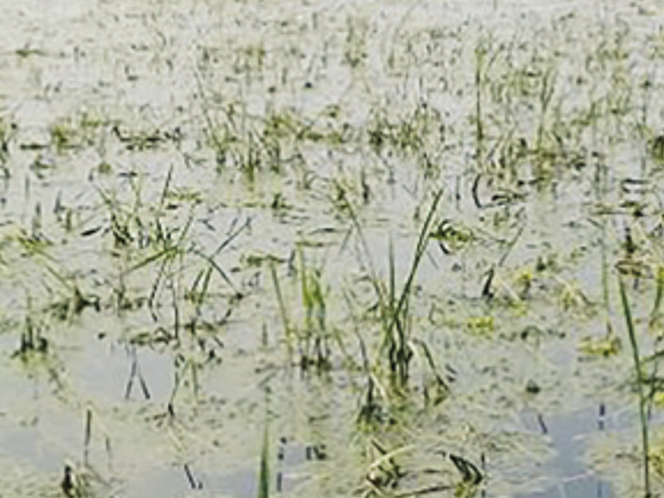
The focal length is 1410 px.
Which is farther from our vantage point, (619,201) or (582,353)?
(619,201)

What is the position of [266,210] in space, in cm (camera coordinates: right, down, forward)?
(-31, -18, 669)

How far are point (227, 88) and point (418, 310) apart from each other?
6.30 meters

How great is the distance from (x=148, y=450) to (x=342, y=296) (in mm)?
1569

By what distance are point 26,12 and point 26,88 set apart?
1023 centimetres

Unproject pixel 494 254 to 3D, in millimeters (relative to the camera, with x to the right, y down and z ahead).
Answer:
(659, 27, 5845)

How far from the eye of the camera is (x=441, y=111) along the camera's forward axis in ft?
31.7

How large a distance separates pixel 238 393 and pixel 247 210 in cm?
252

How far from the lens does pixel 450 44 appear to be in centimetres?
1431

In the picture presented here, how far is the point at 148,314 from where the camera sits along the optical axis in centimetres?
508

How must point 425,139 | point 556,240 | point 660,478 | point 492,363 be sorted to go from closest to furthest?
1. point 660,478
2. point 492,363
3. point 556,240
4. point 425,139

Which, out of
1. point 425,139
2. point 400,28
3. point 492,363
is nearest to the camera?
point 492,363

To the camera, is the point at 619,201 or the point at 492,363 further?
the point at 619,201

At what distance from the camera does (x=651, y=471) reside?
3.64m

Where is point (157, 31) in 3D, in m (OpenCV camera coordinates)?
(-2.07, -2.57, 16.93)

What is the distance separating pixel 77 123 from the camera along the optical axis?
9.38 meters

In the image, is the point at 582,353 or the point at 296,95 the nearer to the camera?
the point at 582,353

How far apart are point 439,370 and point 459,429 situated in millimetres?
497

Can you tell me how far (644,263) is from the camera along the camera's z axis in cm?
555

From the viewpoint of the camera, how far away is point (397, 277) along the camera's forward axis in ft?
17.9

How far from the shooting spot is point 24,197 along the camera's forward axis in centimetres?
703

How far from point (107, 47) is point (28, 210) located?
333 inches

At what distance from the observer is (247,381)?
4344 millimetres
